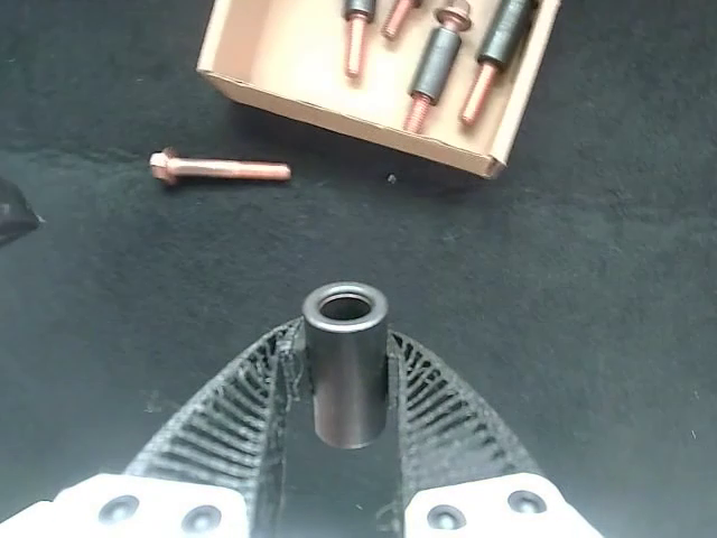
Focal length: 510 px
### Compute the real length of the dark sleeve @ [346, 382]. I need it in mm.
42 mm.

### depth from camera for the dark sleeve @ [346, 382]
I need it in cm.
11.8 cm.

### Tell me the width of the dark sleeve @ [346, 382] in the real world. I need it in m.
0.019 m.

